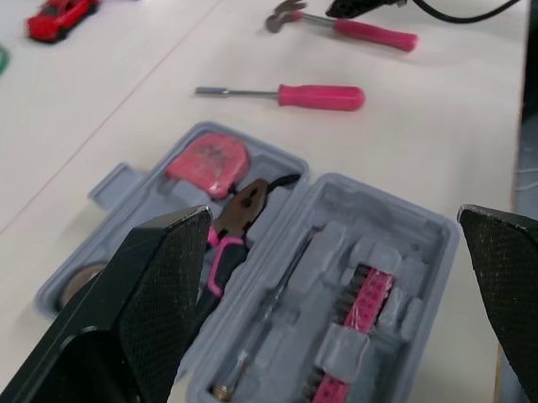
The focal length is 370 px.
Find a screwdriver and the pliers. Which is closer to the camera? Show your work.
Screwdriver: at (311, 95), depth: about 37.9 cm
Pliers: at (229, 227), depth: about 28.7 cm
Depths: 28.7 < 37.9
Closer: pliers
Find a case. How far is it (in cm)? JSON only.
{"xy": [361, 226], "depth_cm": 29.6}
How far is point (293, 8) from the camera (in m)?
0.478
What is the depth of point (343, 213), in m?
0.302
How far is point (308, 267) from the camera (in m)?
0.271
